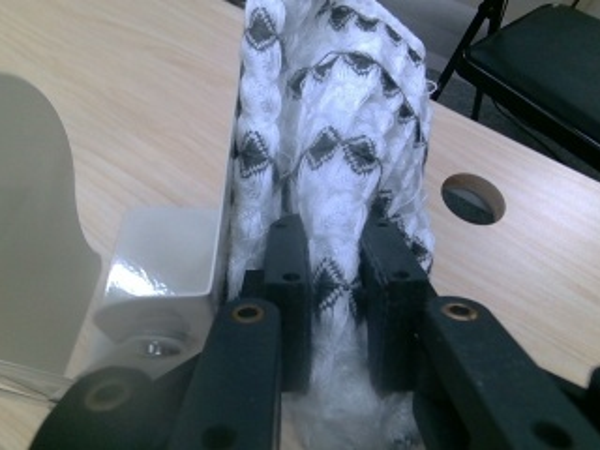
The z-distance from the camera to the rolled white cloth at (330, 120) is 10 cm.
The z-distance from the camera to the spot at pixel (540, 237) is 30 cm.
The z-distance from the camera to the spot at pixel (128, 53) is 38 cm.
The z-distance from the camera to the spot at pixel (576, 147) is 79 cm.
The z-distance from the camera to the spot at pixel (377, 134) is 10 cm.
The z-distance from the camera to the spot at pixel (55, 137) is 16 cm.
